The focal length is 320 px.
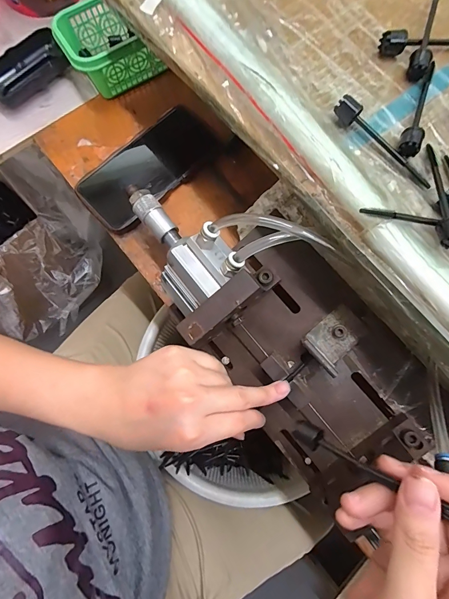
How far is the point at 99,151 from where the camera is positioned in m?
0.391

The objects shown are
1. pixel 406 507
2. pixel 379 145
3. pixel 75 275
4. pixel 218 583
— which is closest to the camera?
pixel 406 507

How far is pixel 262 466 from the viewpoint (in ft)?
1.765

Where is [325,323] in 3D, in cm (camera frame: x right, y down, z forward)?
(9.1, 2.2, 28.8)

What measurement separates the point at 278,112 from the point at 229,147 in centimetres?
15.9

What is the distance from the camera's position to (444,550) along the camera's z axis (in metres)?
0.166

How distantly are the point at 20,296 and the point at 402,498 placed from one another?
741 millimetres

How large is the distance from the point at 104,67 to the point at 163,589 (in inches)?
23.12

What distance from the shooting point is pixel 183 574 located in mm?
403

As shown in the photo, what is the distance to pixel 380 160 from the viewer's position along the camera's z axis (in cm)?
23.2

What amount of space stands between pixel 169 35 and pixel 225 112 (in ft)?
0.279

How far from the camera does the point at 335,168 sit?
213 mm

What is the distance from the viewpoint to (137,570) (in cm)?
30.8

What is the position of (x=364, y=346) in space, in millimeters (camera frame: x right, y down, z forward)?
(125, 42, 284)

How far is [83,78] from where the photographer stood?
414mm

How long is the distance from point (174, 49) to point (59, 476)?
341 millimetres

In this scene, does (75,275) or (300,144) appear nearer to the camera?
(300,144)

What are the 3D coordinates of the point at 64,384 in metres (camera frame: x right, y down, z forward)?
(-0.115, 0.062, 0.233)

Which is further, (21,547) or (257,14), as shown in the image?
(257,14)

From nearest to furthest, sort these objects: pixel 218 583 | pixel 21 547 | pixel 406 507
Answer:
pixel 406 507
pixel 21 547
pixel 218 583

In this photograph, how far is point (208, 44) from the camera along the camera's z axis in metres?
0.247

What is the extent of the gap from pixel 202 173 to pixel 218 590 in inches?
20.96

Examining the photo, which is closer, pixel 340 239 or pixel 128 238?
pixel 340 239
